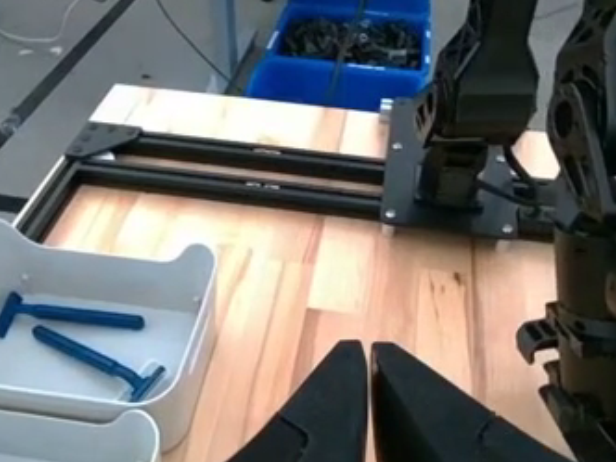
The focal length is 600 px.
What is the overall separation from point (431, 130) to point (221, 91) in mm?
1850

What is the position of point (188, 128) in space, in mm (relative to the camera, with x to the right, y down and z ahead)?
(-133, -112, 677)

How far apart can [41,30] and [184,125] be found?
7.487 feet

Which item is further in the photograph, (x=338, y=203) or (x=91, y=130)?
(x=91, y=130)

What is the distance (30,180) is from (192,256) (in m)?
1.659

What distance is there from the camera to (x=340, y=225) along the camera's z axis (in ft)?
1.884

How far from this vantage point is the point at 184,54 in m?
2.499

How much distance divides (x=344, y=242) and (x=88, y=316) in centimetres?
23.1

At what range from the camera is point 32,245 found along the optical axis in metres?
0.464

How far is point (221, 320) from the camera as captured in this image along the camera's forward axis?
489 millimetres

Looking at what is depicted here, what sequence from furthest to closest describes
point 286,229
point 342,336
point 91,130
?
point 91,130, point 286,229, point 342,336

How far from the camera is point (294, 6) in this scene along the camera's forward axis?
7.373 feet

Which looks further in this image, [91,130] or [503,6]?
[91,130]

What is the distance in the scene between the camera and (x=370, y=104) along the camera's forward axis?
77.71 inches

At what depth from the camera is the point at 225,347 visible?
0.468 meters

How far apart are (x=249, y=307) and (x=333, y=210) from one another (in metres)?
0.137

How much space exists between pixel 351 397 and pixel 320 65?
6.600ft

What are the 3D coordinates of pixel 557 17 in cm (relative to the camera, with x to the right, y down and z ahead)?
(119.3, -101.7, 291.0)

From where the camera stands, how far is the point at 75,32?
102.33 inches

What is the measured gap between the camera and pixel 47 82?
7.618 ft

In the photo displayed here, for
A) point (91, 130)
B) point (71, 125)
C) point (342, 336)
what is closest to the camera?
point (342, 336)

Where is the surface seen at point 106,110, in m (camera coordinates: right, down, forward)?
(-0.229, -0.137, 0.696)

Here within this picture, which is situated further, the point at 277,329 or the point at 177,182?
the point at 177,182
